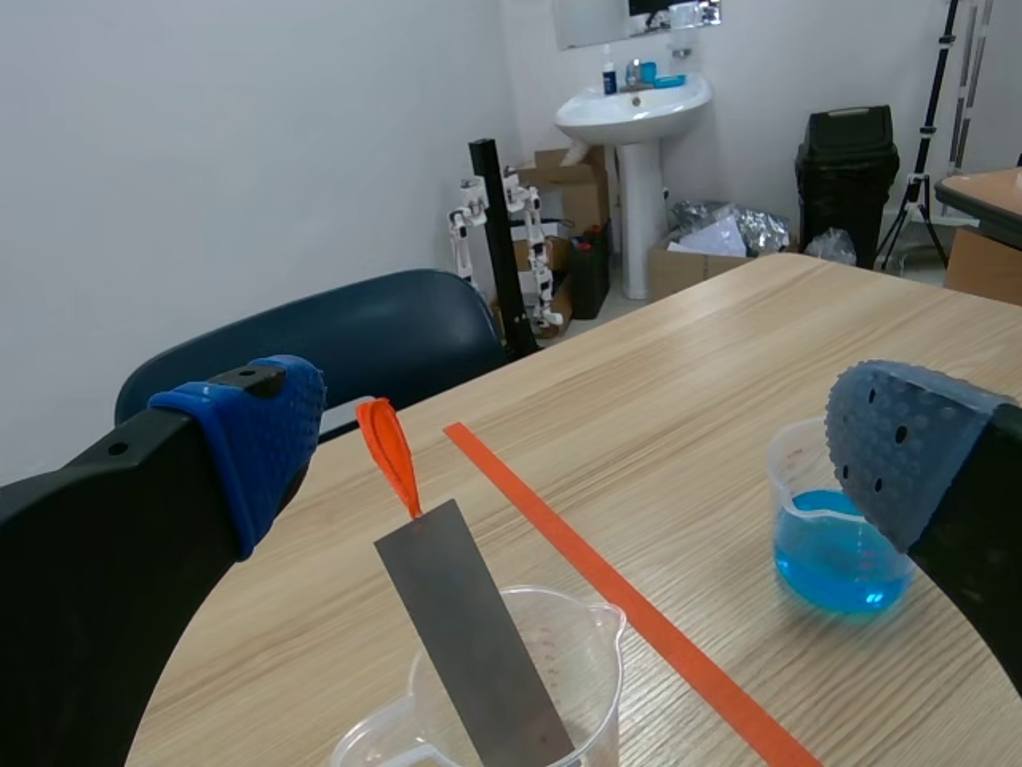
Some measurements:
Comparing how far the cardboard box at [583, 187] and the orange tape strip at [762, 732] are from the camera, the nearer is the orange tape strip.
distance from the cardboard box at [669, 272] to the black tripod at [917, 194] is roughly 86.8cm
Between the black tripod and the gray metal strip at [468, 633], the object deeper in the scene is the black tripod.
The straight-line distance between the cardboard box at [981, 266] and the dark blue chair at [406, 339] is 82.5cm.
